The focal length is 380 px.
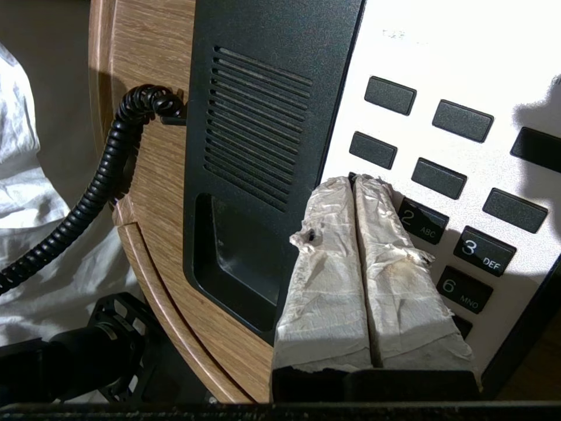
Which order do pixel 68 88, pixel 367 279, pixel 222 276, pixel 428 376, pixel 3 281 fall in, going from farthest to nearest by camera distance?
1. pixel 68 88
2. pixel 3 281
3. pixel 222 276
4. pixel 367 279
5. pixel 428 376

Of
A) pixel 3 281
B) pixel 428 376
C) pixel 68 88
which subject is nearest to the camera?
pixel 428 376

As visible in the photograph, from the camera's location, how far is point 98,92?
0.259 metres

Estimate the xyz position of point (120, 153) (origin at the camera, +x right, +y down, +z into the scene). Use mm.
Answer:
(-103, -37, 258)

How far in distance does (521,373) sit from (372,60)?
13.5 cm

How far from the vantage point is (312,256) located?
0.298 ft

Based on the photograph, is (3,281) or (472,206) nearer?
(472,206)

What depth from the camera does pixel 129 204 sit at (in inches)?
11.10

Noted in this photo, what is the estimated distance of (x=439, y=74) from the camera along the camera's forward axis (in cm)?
10.2

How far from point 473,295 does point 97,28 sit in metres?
0.254

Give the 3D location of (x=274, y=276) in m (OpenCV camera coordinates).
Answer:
(-0.002, 0.032, 0.183)

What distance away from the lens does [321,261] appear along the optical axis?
0.089 m

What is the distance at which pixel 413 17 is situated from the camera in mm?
103

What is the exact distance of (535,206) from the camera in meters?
0.095

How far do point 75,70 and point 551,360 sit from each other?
1.985ft

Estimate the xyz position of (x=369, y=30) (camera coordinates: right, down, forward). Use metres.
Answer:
(0.027, -0.055, 0.112)

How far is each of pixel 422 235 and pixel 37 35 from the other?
0.551 metres

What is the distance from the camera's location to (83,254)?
657 mm

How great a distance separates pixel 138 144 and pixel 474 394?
24.6cm

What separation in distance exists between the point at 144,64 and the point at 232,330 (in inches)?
6.76

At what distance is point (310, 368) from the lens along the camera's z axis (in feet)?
0.220

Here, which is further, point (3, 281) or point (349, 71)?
point (3, 281)

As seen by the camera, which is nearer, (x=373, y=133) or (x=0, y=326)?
(x=373, y=133)
